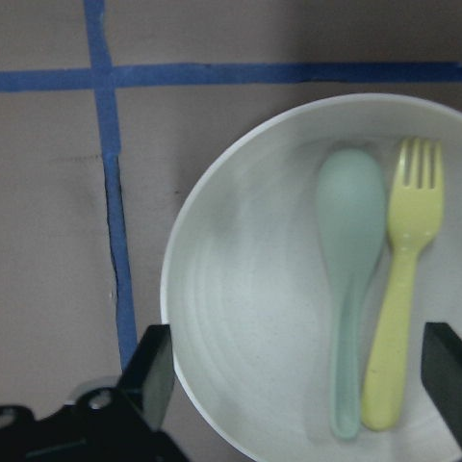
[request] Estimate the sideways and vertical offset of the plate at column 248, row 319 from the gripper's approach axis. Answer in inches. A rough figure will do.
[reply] Left by 1 in, down by 1 in
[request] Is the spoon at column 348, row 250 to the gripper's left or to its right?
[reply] Right
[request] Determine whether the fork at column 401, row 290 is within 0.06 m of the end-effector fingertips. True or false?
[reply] False
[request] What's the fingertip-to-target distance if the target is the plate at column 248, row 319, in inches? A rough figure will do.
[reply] Roughly 3 in
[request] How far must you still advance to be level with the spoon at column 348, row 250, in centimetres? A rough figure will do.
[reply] Roughly 7 cm
